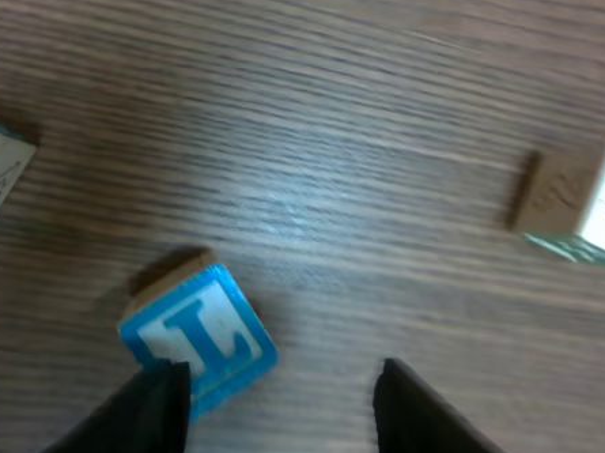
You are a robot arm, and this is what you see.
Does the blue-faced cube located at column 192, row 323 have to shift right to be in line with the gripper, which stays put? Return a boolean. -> True
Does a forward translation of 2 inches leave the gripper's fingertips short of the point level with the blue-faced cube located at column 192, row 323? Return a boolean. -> False
